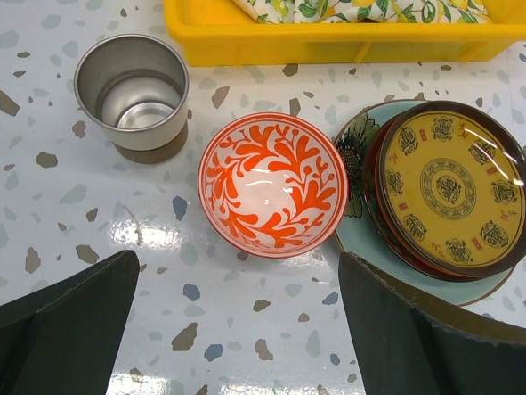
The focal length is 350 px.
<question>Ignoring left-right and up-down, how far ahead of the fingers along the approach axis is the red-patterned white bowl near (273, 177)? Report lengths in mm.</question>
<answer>Roughly 140 mm.</answer>
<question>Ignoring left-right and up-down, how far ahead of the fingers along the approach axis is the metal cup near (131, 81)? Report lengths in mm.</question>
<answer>Roughly 191 mm.</answer>
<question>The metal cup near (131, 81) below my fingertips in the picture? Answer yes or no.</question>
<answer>No.</answer>
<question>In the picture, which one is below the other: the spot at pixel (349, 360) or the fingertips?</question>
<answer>The spot at pixel (349, 360).</answer>
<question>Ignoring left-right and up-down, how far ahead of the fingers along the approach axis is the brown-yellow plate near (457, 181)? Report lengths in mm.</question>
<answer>Roughly 132 mm.</answer>
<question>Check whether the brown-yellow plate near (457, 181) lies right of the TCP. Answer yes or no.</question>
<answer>Yes.</answer>
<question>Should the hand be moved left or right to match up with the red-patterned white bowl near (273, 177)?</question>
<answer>Right.</answer>
